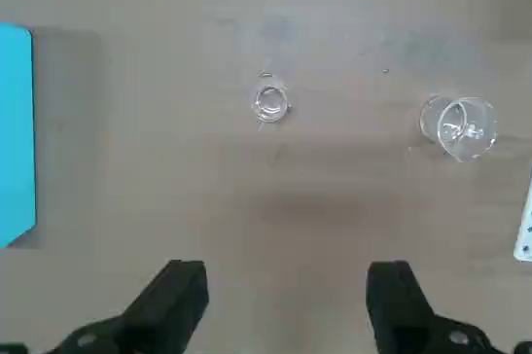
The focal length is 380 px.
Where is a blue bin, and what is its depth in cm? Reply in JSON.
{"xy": [16, 132], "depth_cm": 52.2}
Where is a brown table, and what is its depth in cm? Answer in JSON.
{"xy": [321, 1], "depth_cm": 52.9}
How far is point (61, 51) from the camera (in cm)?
53.8
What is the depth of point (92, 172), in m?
0.57
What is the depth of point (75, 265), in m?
0.60
